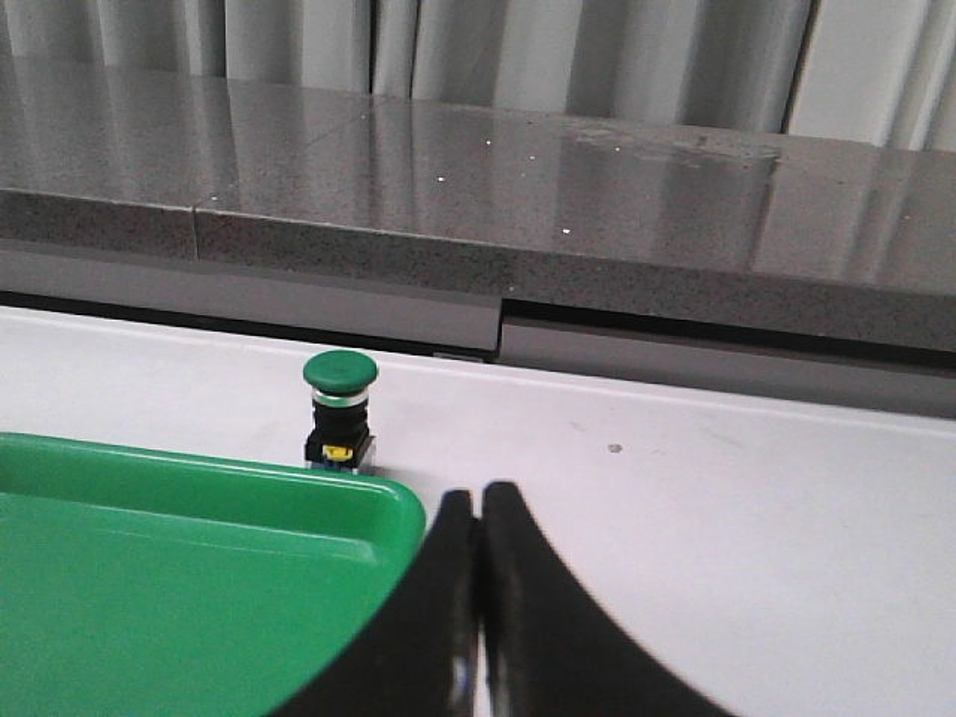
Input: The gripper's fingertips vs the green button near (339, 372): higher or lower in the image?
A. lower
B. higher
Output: A
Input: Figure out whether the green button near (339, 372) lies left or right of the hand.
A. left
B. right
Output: A
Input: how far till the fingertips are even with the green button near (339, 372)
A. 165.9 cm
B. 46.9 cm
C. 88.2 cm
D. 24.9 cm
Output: D
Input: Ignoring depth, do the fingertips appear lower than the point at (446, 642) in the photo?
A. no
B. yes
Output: A
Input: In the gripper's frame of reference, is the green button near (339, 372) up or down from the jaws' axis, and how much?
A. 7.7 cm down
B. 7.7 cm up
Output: A
